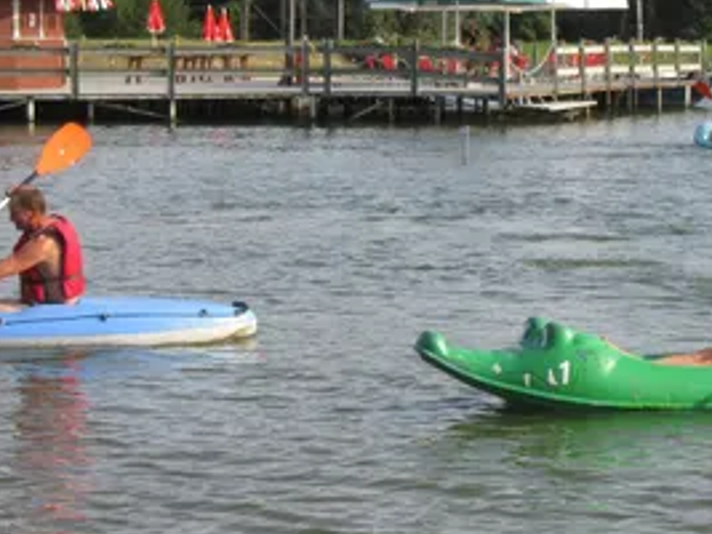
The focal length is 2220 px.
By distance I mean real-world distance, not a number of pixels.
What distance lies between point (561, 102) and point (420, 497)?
37.1 metres

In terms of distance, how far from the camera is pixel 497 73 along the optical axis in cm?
4726

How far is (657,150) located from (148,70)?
1243 centimetres

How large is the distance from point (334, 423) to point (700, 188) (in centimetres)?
1926

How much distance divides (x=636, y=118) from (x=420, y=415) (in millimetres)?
38520

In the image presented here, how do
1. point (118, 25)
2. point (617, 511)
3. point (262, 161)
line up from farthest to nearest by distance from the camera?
point (118, 25)
point (262, 161)
point (617, 511)

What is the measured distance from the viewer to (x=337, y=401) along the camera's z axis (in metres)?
14.2

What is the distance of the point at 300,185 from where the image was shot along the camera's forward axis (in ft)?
104

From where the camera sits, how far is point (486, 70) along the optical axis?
157 ft

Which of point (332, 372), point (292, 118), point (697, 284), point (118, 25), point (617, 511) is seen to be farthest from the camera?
point (118, 25)

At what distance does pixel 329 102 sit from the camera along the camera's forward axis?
46643 millimetres

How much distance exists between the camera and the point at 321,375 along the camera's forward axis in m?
15.3

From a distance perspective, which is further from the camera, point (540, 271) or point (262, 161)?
point (262, 161)

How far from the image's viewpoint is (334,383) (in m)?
15.0

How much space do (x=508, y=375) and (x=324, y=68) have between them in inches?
1343

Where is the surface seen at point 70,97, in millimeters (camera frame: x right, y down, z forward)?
(-5710, -3407, 45073)

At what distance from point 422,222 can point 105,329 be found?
11146 mm

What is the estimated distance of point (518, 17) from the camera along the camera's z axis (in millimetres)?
77910

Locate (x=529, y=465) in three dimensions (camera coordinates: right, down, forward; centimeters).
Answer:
(95, 109, 1213)

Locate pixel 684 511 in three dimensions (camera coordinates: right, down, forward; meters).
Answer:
(1.64, 1.22, 11.01)

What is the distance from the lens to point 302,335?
678 inches

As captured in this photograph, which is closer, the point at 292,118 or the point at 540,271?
the point at 540,271

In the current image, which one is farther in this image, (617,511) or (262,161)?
(262,161)
